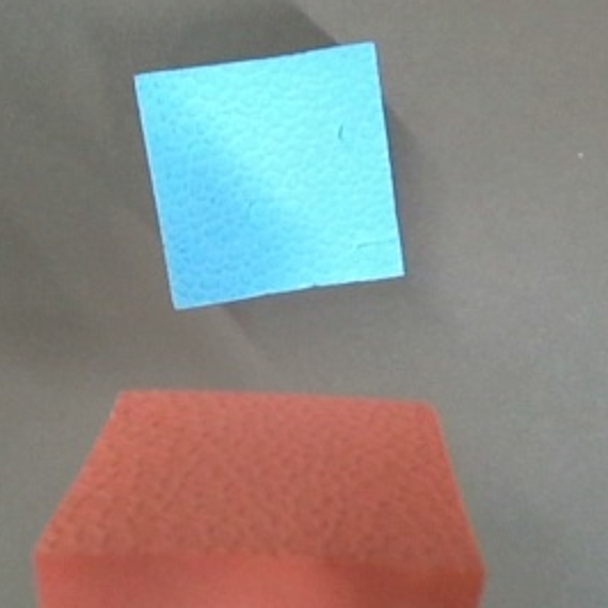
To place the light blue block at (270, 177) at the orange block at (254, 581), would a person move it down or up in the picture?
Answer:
down
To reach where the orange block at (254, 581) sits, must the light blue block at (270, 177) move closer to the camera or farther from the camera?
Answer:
closer
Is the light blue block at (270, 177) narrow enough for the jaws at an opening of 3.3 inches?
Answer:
Yes.
